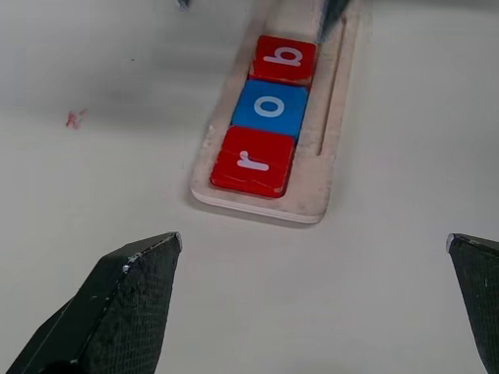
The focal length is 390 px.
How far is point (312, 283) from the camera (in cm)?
14.9
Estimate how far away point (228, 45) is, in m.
0.21
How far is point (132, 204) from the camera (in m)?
0.16
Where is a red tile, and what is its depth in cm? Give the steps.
Position in the image: (253, 164)
Edge pixels: (219, 154), (289, 168)
Size in the image = √((289 − 219)² + (168 − 154)²) = 71 px
Real size ≈ 3.0 cm
Distance = focal length × real size / size in the image = 390 × 3.0 / 71 = 16.5 cm
